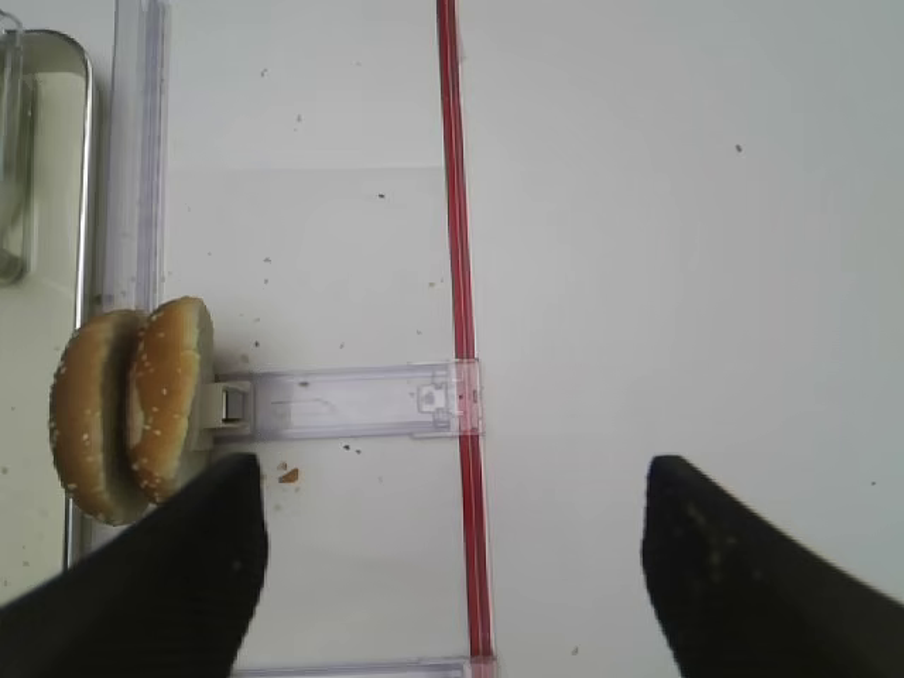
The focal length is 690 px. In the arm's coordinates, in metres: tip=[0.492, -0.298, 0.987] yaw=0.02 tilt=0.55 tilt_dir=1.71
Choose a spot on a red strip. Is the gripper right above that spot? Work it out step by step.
Red strip: pixel (472, 466)
Where the gripper would land: (482, 461)
Error right in the image ~ -0.005 m
Error up in the image ~ -0.003 m
Image right, in the arm's axes = (cos(yaw), sin(yaw)) = (cos(0.02), sin(0.02)) = (1.000, 0.020)
Image up, in the arm's axes = (-sin(yaw), cos(yaw)) = (-0.020, 1.000)
Move = error right * image right + error up * image up = -0.005 * (1.000, 0.020) + (-0.003) * (-0.020, 1.000) = (-0.005, -0.003) m
Target = tip + move = (0.492, -0.298) + (-0.005, -0.003) = (0.487, -0.301) m
Distance to move = sqrt((-0.005)**2 + (-0.003)**2) = 0.006 m
Lined up (within 0.02 m)? 0.006 < 0.02, so yes
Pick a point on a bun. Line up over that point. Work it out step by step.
Bun: pixel (89, 380)
Where the gripper would land: (482, 461)
Error right in the image ~ -0.142 m
Error up in the image ~ 0.032 m
Image right, in the arm's axes = (cos(yaw), sin(yaw)) = (cos(0.02), sin(0.02)) = (1.000, 0.020)
Image up, in the arm's axes = (-sin(yaw), cos(yaw)) = (-0.020, 1.000)
Move = error right * image right + error up * image up = -0.142 * (1.000, 0.020) + 0.032 * (-0.020, 1.000) = (-0.143, 0.029) m
Target = tip + move = (0.492, -0.298) + (-0.143, 0.029) = (0.349, -0.269) m
Distance to move = sqrt((-0.143)**2 + 0.029**2) = 0.146 m
Lined up before moving (within 0.02 m)? 0.146 >= 0.02, so no
